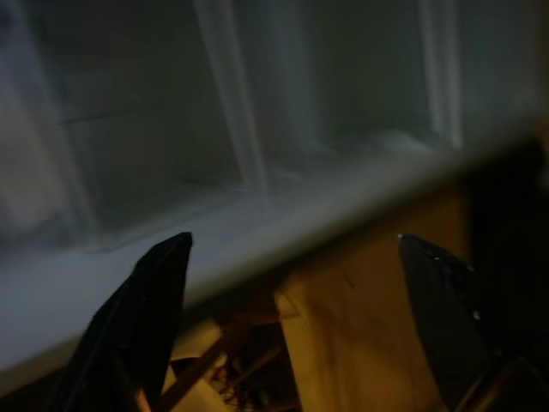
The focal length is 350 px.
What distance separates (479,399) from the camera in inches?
2.74

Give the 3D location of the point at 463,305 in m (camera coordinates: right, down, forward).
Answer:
(0.039, 0.021, 0.074)

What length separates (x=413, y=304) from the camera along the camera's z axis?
10.0cm

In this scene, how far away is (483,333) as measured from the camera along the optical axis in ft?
0.225

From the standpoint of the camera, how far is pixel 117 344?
0.216 feet

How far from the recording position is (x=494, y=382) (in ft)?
0.218

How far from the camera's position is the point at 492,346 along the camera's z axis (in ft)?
0.219

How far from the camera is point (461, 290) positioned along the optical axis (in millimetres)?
76

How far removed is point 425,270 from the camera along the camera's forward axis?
9.2 cm

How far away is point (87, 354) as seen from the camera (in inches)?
2.56
